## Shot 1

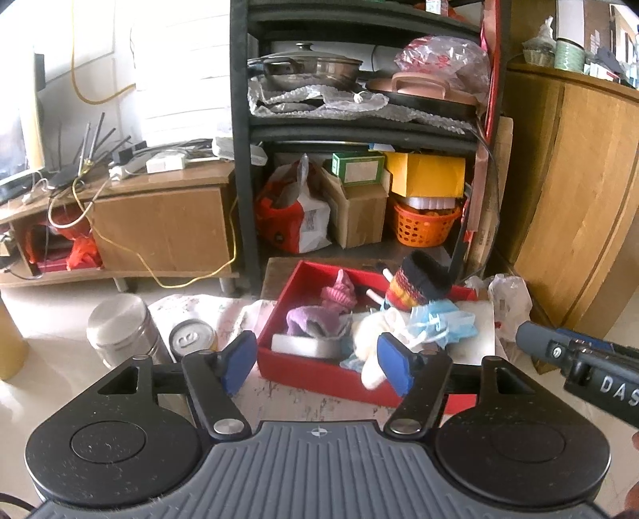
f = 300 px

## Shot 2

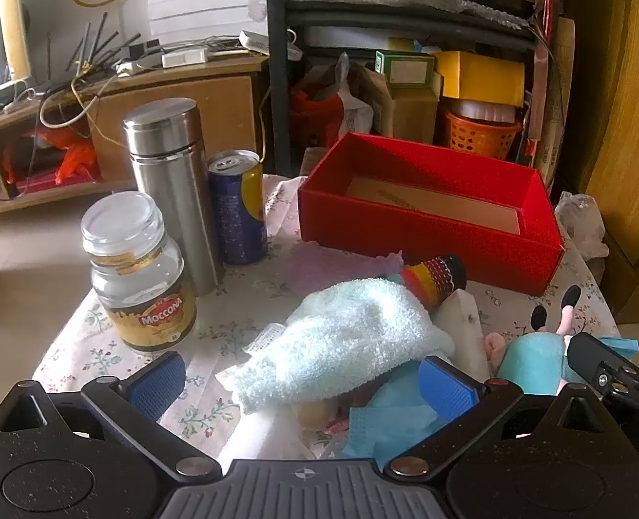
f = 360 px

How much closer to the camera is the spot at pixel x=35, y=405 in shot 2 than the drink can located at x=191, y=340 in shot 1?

0.213 metres

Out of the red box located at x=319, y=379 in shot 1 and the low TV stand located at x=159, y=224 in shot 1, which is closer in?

the red box

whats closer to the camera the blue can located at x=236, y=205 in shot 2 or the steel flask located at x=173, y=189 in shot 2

the steel flask

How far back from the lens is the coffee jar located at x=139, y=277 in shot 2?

around 0.235 metres

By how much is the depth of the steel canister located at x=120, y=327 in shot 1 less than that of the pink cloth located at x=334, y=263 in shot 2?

0.173 metres

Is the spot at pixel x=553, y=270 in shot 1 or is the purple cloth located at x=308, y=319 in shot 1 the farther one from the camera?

the spot at pixel x=553, y=270 in shot 1

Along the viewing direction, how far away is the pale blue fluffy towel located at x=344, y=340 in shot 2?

around 0.195 metres

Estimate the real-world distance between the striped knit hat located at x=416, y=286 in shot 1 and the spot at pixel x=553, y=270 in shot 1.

around 0.591 metres

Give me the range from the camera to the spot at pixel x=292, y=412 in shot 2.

around 0.178 metres

